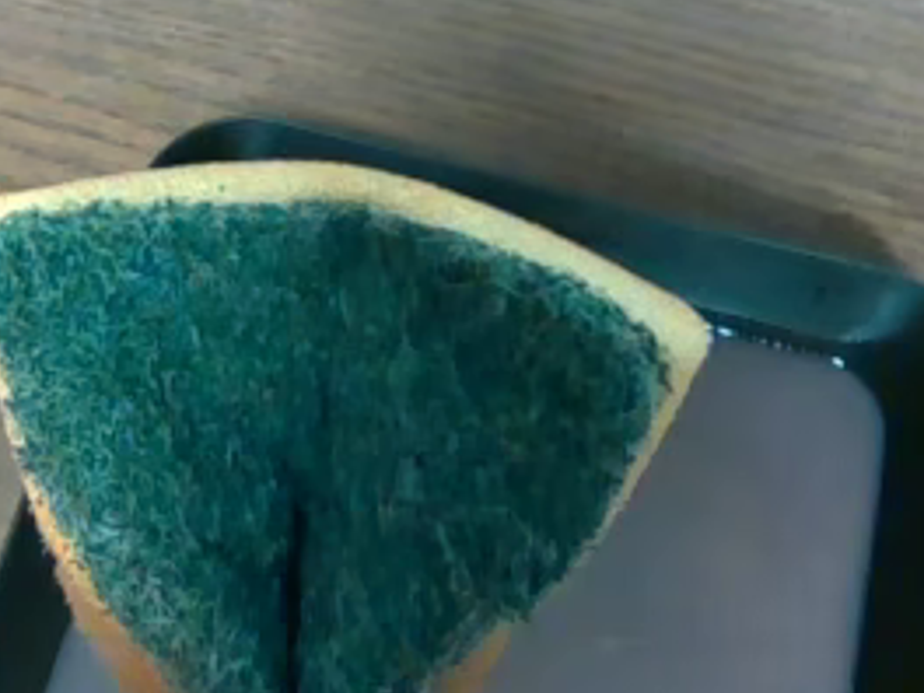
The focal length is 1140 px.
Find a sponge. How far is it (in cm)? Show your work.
Location: (337, 376)
Endpoints: (125, 679), (392, 175)
Size in pixels = sqrt((392 - 125)^2 + (679 - 175)^2) = 570 px
True size ≈ 4.2 cm
Depth = focal length * true size / size in pixels = 1140 * 4.2 / 570 = 8.4 cm
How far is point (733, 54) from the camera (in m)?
0.30
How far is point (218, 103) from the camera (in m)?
0.31
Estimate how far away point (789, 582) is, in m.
0.26
